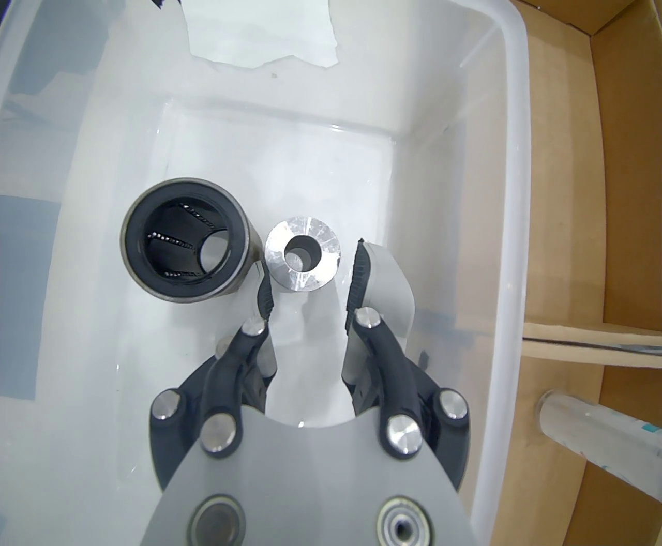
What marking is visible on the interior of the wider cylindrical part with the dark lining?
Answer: Rows of small, shiny, bead-like dots run along its dark interior.
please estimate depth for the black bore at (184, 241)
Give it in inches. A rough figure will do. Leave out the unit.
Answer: 5
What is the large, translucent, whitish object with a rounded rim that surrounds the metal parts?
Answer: A plastic bin
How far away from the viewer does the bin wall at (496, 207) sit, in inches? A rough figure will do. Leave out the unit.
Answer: 4
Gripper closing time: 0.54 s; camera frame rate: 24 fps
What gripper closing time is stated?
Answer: 0.54 s
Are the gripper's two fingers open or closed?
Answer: The two fingers are open, with a gap between them.
